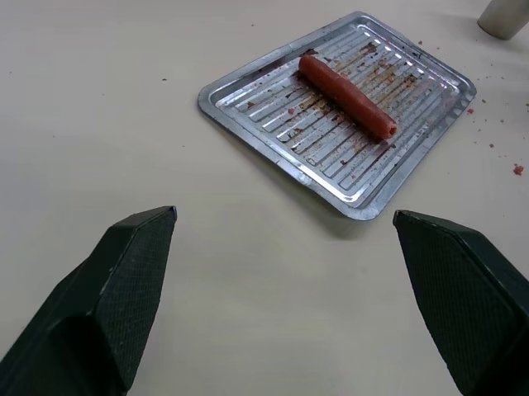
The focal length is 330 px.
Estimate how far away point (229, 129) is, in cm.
21.1
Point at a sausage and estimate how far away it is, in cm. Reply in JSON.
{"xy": [348, 96], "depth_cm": 24.3}
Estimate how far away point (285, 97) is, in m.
0.248
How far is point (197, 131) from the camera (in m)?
0.209
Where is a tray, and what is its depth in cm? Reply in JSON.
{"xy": [272, 102], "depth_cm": 24.2}
